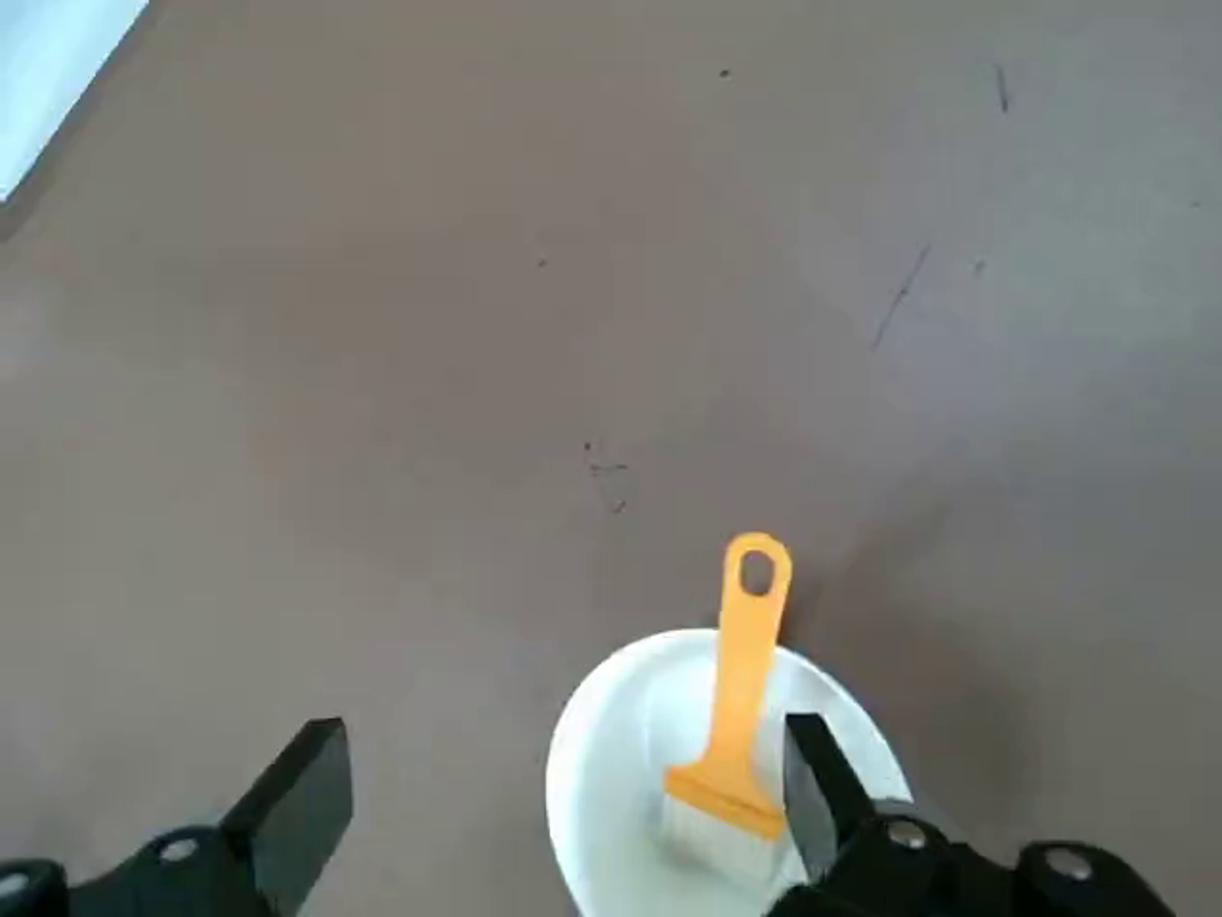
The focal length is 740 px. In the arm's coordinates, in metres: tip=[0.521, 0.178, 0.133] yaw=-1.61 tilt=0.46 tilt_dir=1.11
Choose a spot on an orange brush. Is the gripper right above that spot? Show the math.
Orange brush: pixel (736, 700)
Where the gripper would land: (701, 648)
Offset right in the image ≈ 0.008 m
Offset up in the image ≈ -0.018 m
Image right, in the arm's axes = (cos(yaw), sin(yaw)) = (cos(-1.61), sin(-1.61)) = (-0.039, -0.999)
Image up, in the arm's axes = (-sin(yaw), cos(yaw)) = (0.999, -0.039)
Move = offset right × image right + offset up × image up = 0.008 × (-0.039, -0.999) + (-0.018) × (0.999, -0.039) = (-0.018, -0.007) m
New position = tip + move = (0.521, 0.178) + (-0.018, -0.007) = (0.503, 0.171) m
Length of the move = √((-0.018)² + (-0.007)²) = 0.019 m
Lined up (within 0.02 m)? 0.019 < 0.02, so yes
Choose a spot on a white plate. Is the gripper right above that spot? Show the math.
White plate: pixel (631, 765)
Where the gripper would land: (701, 648)
Offset right in the image ≈ -0.036 m
Offset up in the image ≈ -0.049 m
Image right, in the arm's axes = (cos(yaw), sin(yaw)) = (cos(-1.61), sin(-1.61)) = (-0.039, -0.999)
Image up, in the arm's axes = (-sin(yaw), cos(yaw)) = (0.999, -0.039)
Move = offset right × image right + offset up × image up = -0.036 × (-0.039, -0.999) + (-0.049) × (0.999, -0.039) = (-0.048, 0.038) m
New position = tip + move = (0.521, 0.178) + (-0.048, 0.038) = (0.473, 0.216) m
Length of the move = √((-0.048)² + 0.038²) = 0.061 m
Lined up (within 0.02 m)? 0.061 ≥ 0.02, so no
